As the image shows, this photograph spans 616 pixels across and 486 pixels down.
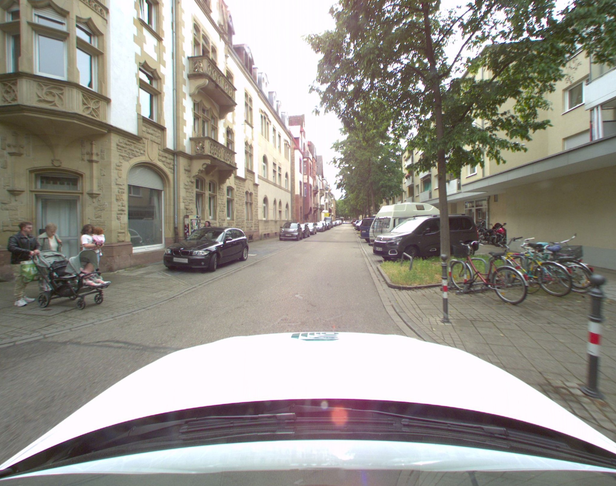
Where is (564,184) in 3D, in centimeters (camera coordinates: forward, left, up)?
(1005, -901, 203)

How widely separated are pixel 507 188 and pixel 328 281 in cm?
1136

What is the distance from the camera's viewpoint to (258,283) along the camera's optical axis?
7.88 m

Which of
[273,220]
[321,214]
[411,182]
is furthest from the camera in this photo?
[321,214]

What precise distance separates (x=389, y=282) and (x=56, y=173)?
10.1 meters

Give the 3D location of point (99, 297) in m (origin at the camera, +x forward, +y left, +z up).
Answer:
(6.16, 4.32, -1.10)

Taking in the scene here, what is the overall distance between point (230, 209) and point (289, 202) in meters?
17.6

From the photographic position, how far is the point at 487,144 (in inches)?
305

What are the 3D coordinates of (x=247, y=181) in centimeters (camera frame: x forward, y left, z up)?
(2132, 447, 453)

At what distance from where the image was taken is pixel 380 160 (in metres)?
30.4

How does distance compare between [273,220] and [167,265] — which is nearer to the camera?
[167,265]

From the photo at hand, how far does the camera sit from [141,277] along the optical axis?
867 cm

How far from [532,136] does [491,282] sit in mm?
5521

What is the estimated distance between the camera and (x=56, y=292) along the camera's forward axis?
6.01m

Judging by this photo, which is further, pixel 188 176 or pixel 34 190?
pixel 188 176

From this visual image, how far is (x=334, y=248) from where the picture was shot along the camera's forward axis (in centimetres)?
1812

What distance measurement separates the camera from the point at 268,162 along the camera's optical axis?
26.7 meters

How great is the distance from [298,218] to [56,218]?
3491 centimetres

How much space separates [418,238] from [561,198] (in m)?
5.07

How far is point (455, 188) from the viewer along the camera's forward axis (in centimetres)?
2296

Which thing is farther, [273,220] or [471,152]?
[273,220]

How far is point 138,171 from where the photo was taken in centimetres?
1072

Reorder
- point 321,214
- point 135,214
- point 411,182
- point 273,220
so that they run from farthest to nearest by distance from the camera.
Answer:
1. point 321,214
2. point 411,182
3. point 273,220
4. point 135,214
